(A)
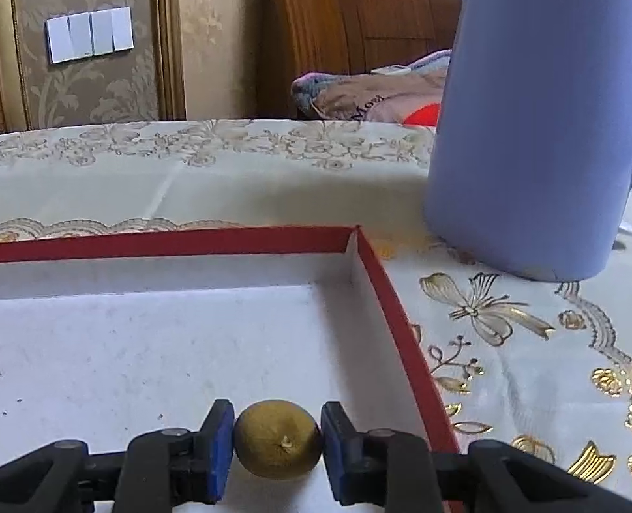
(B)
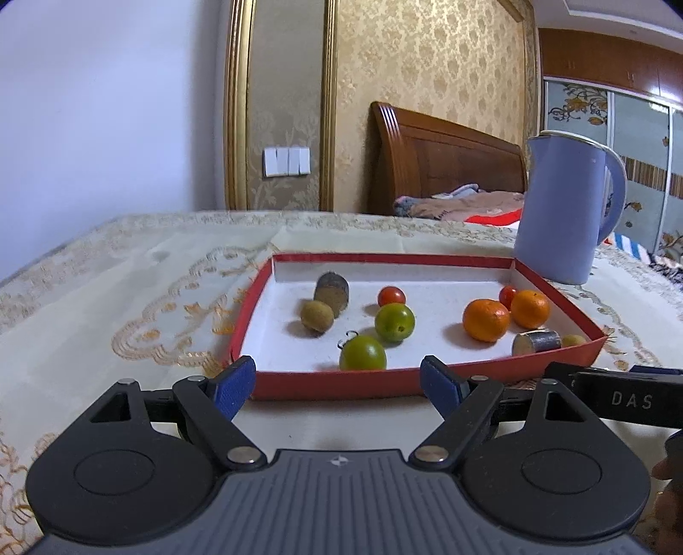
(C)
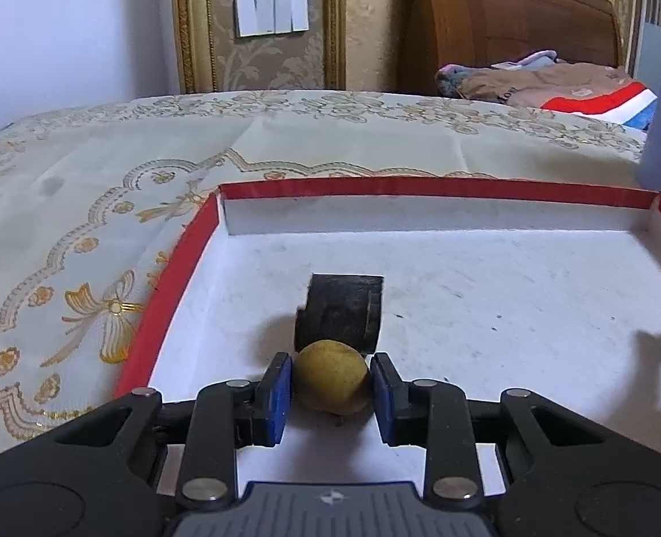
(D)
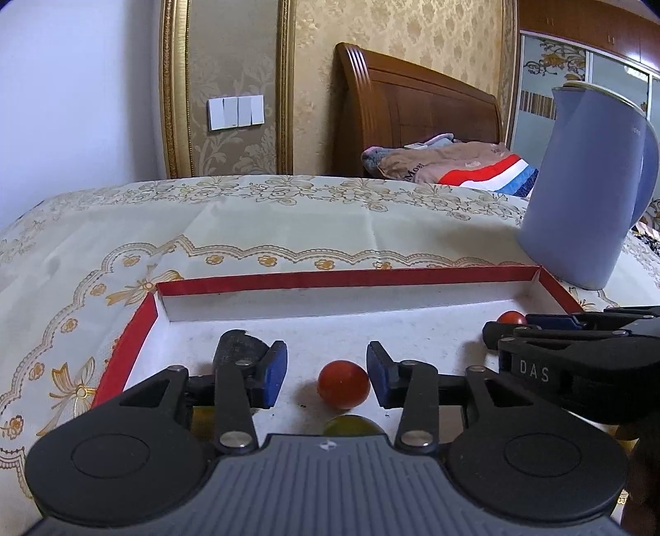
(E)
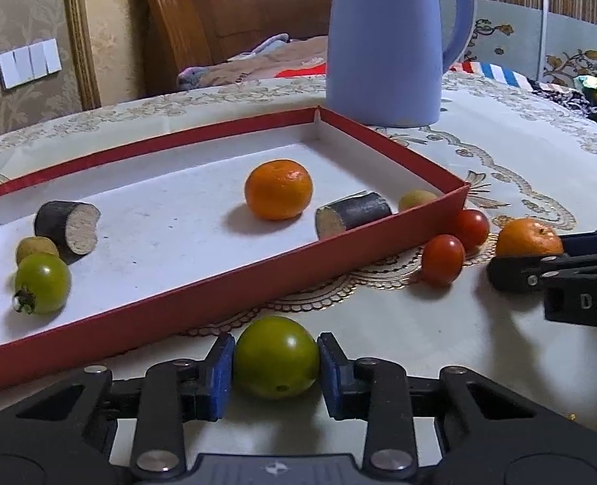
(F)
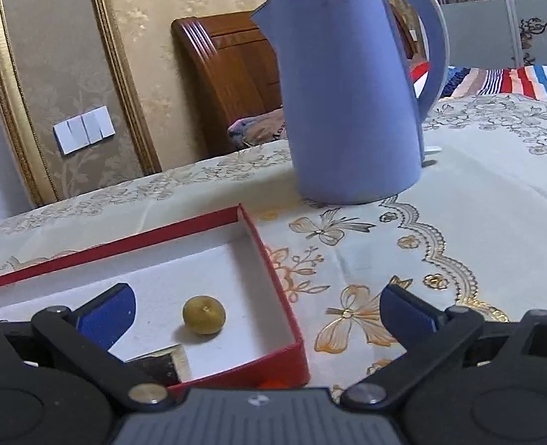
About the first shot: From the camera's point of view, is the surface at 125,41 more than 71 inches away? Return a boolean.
False

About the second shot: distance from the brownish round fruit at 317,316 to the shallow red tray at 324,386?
3.4 inches.

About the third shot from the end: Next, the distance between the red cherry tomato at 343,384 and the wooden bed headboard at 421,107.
57.1 inches.

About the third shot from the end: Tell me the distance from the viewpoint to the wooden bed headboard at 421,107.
49.4 inches.

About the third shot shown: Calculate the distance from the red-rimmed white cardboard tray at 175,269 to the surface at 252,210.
3.0 inches.

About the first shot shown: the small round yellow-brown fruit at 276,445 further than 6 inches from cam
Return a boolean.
False

